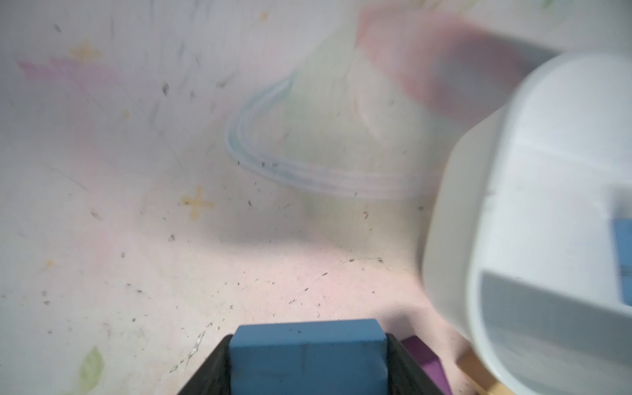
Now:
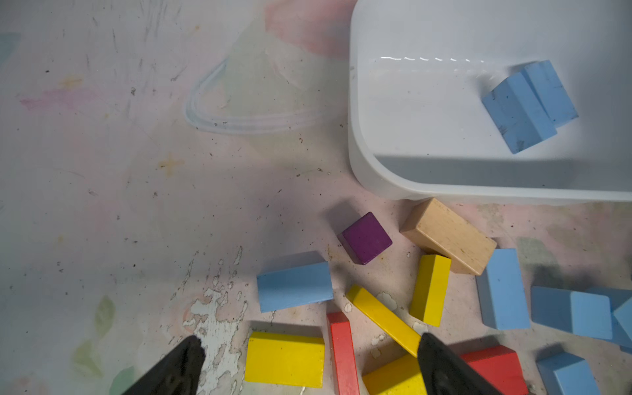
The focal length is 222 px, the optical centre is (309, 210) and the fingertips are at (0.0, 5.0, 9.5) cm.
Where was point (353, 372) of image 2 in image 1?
out of view
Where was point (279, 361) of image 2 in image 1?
out of view
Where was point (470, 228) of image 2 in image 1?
out of view
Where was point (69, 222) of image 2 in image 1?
[64, 245]
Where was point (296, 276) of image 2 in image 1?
out of view
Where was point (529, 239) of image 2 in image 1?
out of view
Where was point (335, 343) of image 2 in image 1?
out of view
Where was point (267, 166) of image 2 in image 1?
[316, 238]
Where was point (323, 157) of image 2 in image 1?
[388, 245]
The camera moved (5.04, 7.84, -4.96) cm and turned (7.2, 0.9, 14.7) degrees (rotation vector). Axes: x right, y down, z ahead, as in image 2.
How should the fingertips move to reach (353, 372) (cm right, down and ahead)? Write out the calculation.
Same point in image 1: out of view, so can't triangulate
Estimated depth ≈ 16.0 cm
Right of the camera ≈ 3.2 cm
Down from the camera ≈ 10.9 cm
Offset = (right, down, depth) - fingertips = (3.2, 10.9, 16.0) - (0.0, 5.0, 9.5) = (3.2, 5.9, 6.5) cm
Would closing now pinch that exact spot? no
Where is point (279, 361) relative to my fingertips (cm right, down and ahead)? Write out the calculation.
Same point in image 1: out of view, so can't triangulate
Estimated depth ≈ 17.3 cm
Right of the camera ≈ -2.3 cm
Down from the camera ≈ 11.0 cm
Offset = (right, down, depth) - fingertips = (-2.3, 11.0, 17.3) - (0.0, 5.0, 9.5) = (-2.3, 6.0, 7.8) cm
Would closing now pinch that exact spot? no
